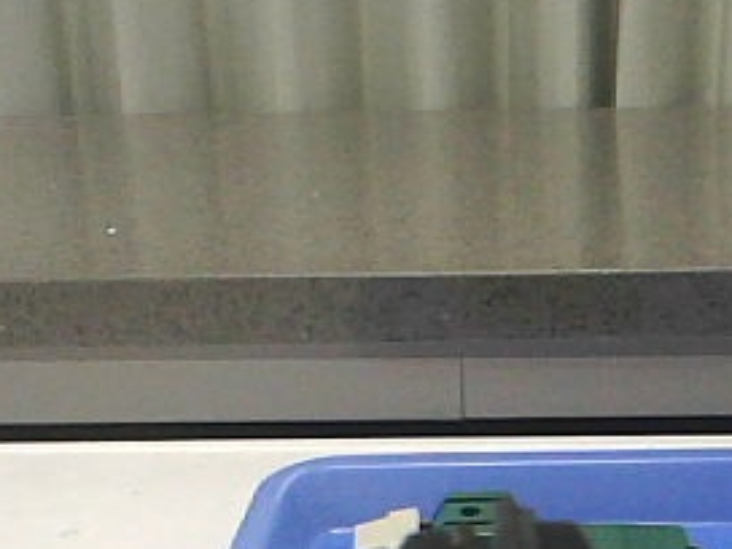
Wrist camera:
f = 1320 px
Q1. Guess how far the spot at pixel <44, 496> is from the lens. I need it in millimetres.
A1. The spot at pixel <44, 496> appears at a camera distance of 696 millimetres.

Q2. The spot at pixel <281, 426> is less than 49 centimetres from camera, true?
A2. no

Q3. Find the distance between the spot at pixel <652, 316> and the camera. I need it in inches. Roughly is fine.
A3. From the viewpoint of this photo, the spot at pixel <652, 316> is 28 inches away.

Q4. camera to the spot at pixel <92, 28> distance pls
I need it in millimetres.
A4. From the viewpoint of this photo, the spot at pixel <92, 28> is 1324 millimetres away.

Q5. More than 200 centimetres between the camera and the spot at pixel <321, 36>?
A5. no

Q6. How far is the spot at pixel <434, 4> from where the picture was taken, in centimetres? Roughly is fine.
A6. The range from the camera to the spot at pixel <434, 4> is 123 centimetres.

